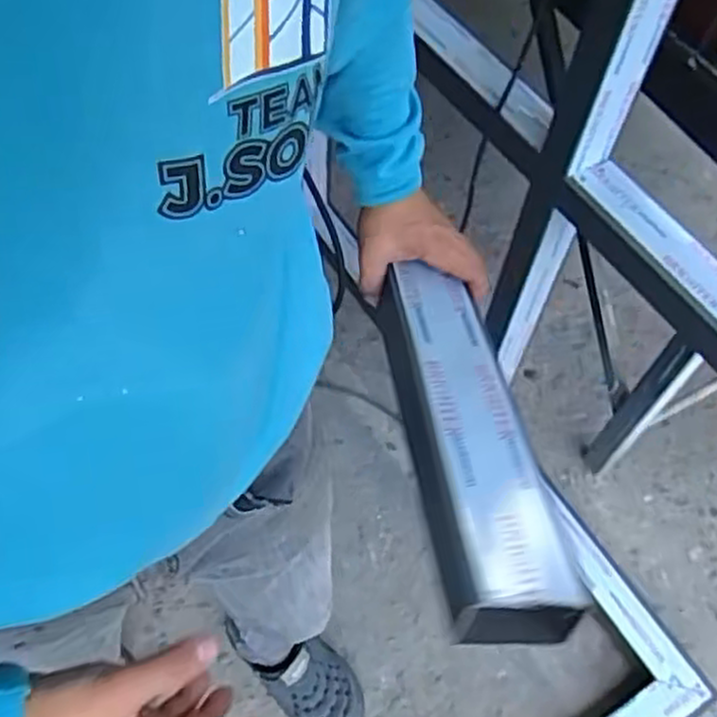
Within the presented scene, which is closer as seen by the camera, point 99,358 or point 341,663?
point 99,358

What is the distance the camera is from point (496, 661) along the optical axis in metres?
1.25

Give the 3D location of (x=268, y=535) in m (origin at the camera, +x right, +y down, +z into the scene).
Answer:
(-0.073, 0.144, 0.612)

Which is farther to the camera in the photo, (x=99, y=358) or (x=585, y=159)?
(x=585, y=159)

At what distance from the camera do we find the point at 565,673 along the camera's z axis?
4.124 feet

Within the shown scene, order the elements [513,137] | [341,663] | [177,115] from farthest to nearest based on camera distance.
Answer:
[341,663] > [513,137] > [177,115]

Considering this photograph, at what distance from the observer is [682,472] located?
1.50m

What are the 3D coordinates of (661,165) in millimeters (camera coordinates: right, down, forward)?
(779, -497, 1933)

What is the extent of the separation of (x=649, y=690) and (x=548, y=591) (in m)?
0.94

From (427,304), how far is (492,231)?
0.41m

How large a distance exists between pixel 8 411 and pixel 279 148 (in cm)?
14.0

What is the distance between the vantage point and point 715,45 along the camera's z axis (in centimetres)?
89.4

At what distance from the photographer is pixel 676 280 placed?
2.736 ft

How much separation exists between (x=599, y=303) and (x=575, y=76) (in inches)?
20.99

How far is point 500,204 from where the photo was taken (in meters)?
0.99

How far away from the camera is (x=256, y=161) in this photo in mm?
261

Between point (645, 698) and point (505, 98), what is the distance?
0.94m

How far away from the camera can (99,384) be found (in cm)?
28.8

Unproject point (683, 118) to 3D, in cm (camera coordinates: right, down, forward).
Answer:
(41.5, -30.6, 96.0)

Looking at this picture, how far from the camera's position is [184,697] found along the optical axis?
0.51 m

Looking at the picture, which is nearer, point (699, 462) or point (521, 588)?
point (521, 588)

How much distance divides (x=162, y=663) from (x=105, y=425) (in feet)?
0.58

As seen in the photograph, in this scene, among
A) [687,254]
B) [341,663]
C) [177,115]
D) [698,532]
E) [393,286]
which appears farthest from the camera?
[698,532]
